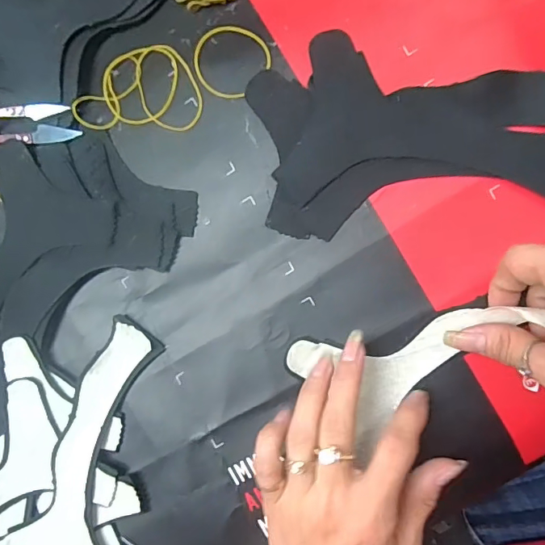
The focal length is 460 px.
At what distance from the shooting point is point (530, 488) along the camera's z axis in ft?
1.16

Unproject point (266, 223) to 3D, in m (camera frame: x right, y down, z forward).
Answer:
(-0.004, -0.029, 0.285)

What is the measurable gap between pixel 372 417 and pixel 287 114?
0.19 m

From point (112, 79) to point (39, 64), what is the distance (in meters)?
0.04

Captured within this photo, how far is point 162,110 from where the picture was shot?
0.972ft

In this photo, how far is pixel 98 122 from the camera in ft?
0.99

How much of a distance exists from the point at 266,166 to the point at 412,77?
9.7 centimetres

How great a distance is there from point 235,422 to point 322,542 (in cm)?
9.3

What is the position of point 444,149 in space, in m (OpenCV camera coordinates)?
(0.097, -0.069, 0.264)

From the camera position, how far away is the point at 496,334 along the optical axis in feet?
0.78

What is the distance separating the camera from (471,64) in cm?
26.2

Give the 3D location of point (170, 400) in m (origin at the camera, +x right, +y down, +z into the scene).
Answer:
(-0.065, 0.082, 0.295)

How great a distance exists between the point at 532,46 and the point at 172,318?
0.849 feet

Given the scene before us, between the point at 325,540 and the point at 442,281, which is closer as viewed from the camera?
the point at 325,540

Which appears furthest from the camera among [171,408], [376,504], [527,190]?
[171,408]

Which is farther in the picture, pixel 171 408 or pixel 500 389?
pixel 171 408

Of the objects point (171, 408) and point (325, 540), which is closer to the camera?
point (325, 540)

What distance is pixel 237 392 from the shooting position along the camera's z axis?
28.6cm

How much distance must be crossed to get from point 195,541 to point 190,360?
0.12 m

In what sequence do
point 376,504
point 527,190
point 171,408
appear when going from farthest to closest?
point 171,408, point 527,190, point 376,504

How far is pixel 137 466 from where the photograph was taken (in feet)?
0.98

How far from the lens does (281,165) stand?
0.28 meters

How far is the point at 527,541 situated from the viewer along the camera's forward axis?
1.064 feet
